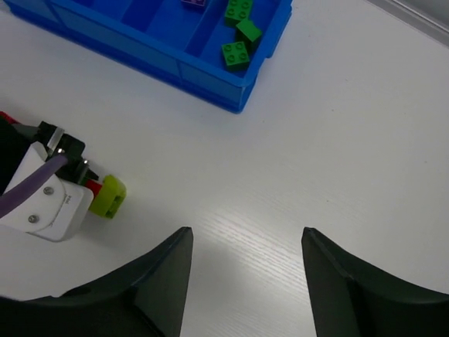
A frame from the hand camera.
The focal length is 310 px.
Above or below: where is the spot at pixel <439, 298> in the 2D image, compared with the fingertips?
below

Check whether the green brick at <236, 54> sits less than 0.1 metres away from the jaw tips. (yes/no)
no

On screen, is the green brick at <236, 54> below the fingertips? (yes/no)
no

